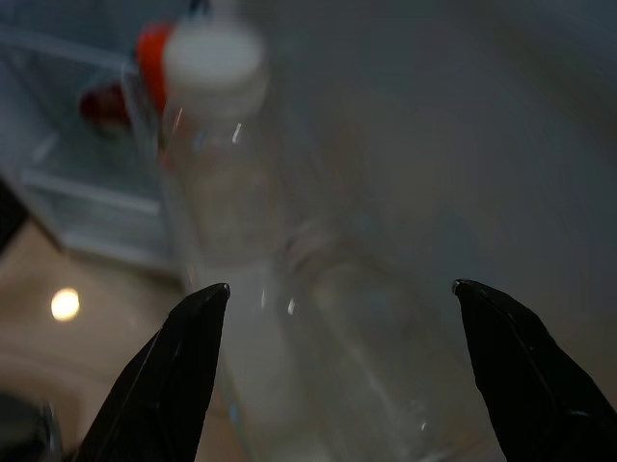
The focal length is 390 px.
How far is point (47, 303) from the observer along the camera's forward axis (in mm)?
835

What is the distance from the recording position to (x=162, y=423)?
0.07 m

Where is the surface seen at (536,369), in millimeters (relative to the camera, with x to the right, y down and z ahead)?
(44, 27, 73)

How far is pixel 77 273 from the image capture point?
0.86m

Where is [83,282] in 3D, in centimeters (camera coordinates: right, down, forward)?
(-48.8, 12.6, 85.3)

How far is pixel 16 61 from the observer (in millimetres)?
569

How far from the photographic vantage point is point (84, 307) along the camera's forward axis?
0.84 meters

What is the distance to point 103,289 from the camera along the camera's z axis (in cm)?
85.4

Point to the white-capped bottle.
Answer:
(217,67)

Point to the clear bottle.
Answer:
(358, 326)

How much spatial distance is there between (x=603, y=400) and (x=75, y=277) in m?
0.97

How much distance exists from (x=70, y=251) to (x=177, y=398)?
90.7 centimetres

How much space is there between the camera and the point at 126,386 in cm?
7.0

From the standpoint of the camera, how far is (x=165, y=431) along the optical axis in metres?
0.07
